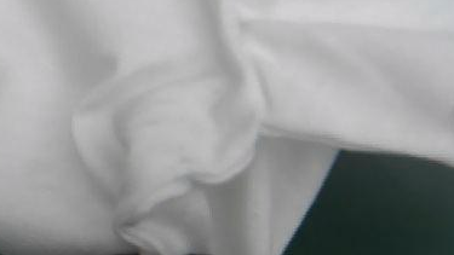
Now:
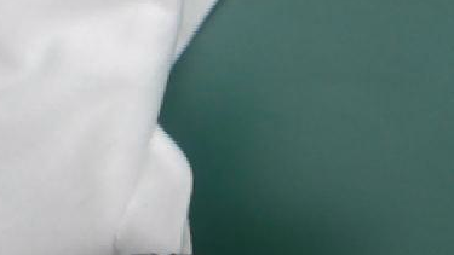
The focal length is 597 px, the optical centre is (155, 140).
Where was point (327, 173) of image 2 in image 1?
out of view
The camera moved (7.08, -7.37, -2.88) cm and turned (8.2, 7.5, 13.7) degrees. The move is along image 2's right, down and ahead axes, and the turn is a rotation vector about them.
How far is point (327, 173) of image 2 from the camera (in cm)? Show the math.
Match in image 1: out of view, so can't triangulate
Depth: about 16.9 cm
